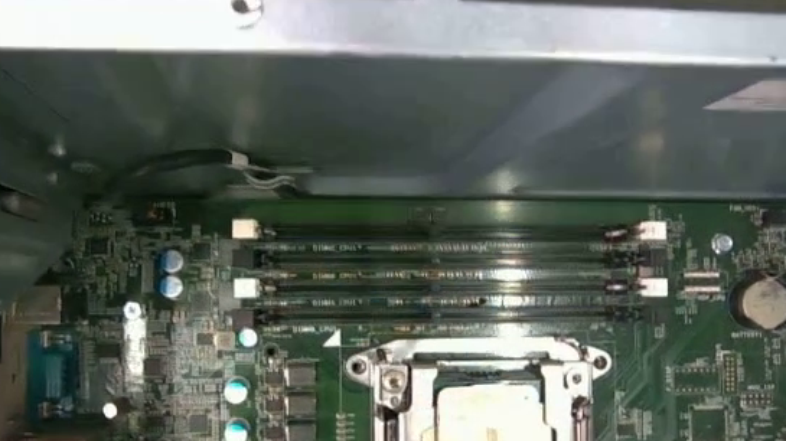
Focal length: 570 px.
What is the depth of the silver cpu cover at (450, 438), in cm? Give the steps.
Real size ≈ 8.2 cm
Endpoints: (374, 440), (591, 436)
Size in pixels = √((591 - 374)² + (440 - 436)²) = 217 px
Depth = focal length · real size / size in pixels = 570 · 8.2 / 217 = 21.5 cm
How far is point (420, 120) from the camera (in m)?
0.134
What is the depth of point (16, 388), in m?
0.185
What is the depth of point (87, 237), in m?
0.208
